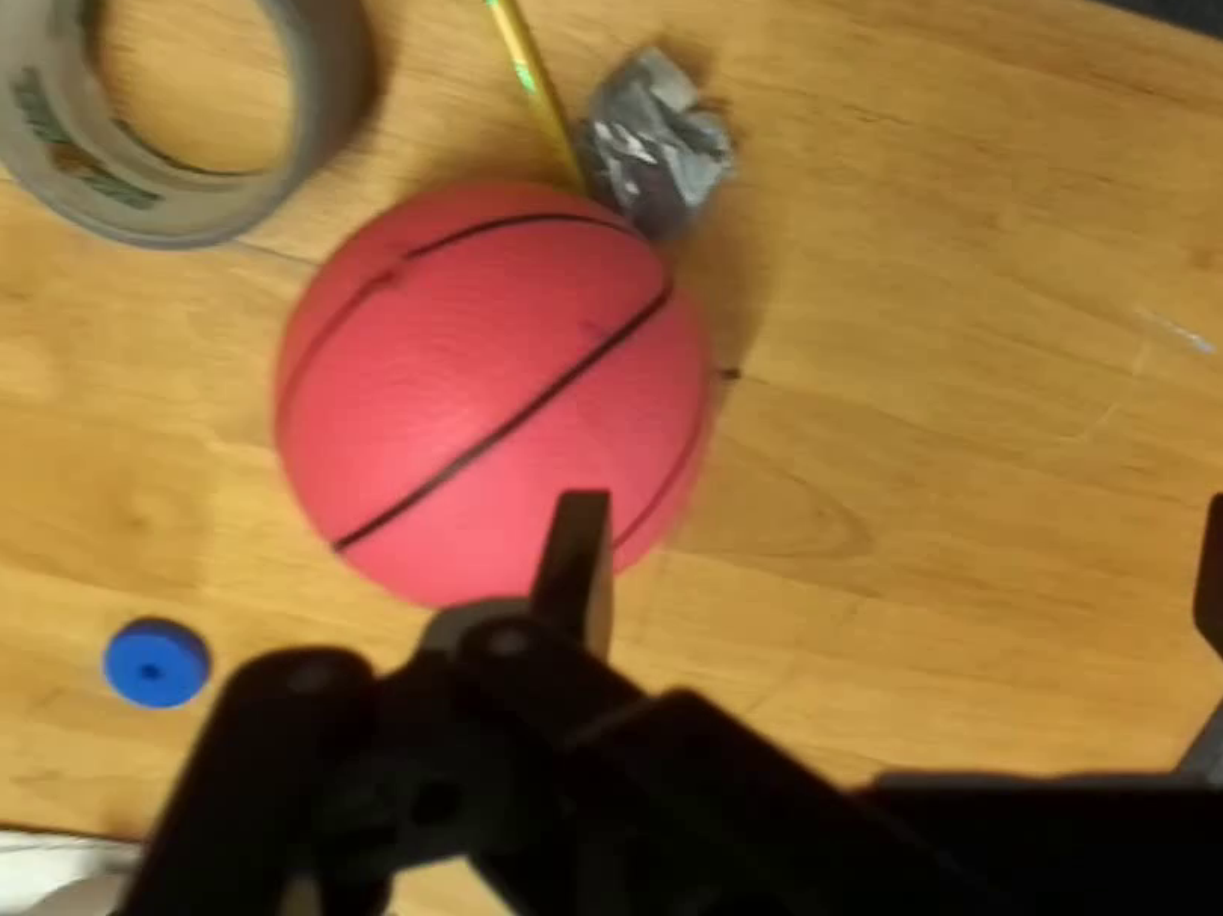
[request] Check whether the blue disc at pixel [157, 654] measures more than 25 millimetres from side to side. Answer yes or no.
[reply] Yes
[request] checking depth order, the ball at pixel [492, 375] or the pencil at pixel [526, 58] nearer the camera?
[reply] The ball
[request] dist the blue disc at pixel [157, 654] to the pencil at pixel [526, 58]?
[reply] About 26.9 centimetres
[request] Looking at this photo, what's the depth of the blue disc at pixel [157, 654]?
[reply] About 41.9 centimetres
